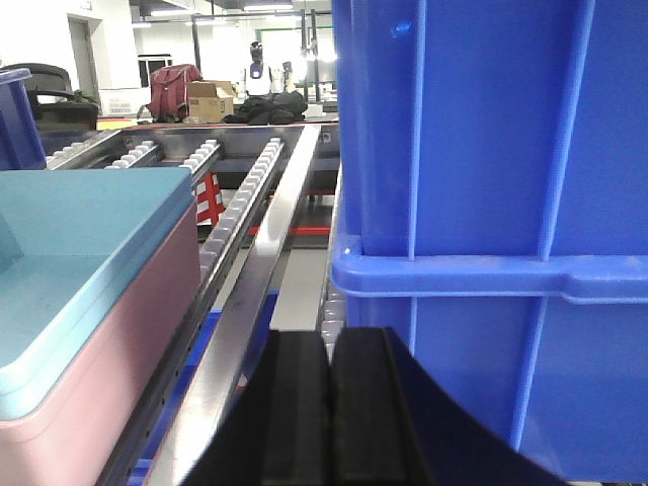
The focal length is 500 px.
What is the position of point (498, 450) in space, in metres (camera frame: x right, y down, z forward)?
(0.025, 0.032, 0.072)

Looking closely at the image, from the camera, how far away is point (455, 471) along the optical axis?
2.65 inches

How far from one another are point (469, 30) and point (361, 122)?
0.059 meters

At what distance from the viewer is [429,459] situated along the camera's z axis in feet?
0.230

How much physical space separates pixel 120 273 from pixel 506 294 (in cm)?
24.9

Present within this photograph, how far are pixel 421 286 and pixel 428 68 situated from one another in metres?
0.104

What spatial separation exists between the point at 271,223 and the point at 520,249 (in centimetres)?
44.1

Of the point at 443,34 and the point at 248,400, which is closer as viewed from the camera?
the point at 248,400

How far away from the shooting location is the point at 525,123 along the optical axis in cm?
22.8

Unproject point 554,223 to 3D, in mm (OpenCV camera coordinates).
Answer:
(112, -1, 244)

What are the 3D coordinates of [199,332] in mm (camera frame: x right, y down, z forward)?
(-124, 108, 505)

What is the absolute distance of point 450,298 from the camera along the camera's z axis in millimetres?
265

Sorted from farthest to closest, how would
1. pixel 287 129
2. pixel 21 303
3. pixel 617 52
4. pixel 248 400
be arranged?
pixel 287 129 > pixel 21 303 > pixel 617 52 > pixel 248 400

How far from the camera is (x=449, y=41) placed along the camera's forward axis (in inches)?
8.44

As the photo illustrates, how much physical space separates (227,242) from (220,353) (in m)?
0.260

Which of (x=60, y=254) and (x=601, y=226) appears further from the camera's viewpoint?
(x=60, y=254)

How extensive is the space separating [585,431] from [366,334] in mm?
264

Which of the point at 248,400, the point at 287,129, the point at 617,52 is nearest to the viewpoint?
the point at 248,400

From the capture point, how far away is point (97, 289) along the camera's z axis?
12.36 inches

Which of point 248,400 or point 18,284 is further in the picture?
point 18,284

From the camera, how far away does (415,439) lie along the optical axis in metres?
0.075

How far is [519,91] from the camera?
0.222 meters

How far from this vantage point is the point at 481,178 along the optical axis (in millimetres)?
241
